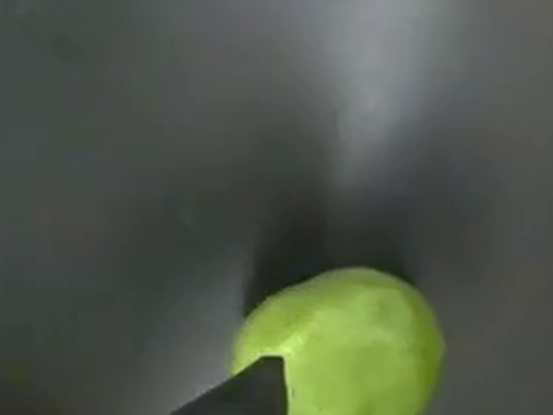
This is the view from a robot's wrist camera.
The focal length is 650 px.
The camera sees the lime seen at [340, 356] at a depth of 14 centimeters.
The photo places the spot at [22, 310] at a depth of 18 centimeters.
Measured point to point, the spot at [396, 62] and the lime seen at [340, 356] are 8 centimeters apart.
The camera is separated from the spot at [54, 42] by 17 centimeters.
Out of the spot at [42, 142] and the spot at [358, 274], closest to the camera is the spot at [358, 274].
